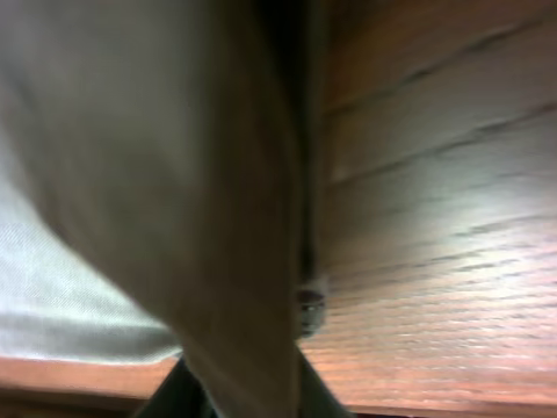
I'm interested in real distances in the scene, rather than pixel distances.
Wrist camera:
Straight-line distance, the point at (x=293, y=348) to the point at (x=484, y=303)?
3.6cm

Straight-line distance, the point at (x=551, y=292) to the point at (x=545, y=316)?
1.0cm

Straight-line distance, the point at (x=500, y=358) to the point at (x=476, y=215)?
5.1cm

The point at (x=551, y=292) — depth?
6.7cm

I'd like the distance from the camera to the point at (x=484, y=303).
7.2cm

which is nearer, the point at (x=476, y=215) or the point at (x=500, y=358)
The point at (x=476, y=215)

